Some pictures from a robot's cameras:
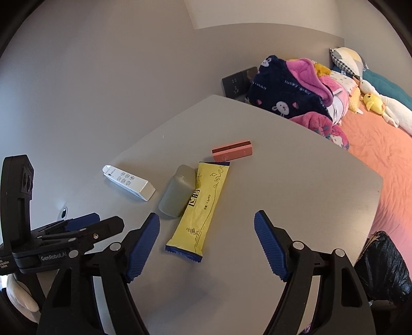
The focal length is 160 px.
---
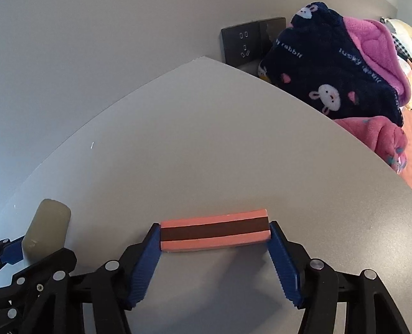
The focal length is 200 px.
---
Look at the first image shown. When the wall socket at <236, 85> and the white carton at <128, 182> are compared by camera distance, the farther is the wall socket.
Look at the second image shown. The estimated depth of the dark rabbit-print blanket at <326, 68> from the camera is 232 mm.
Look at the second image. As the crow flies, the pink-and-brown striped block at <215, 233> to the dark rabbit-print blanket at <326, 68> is 292 mm.
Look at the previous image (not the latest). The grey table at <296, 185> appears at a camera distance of 198 mm.
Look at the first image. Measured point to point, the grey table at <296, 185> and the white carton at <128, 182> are 266 mm apart.
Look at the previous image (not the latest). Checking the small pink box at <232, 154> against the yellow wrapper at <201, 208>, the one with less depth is the yellow wrapper.
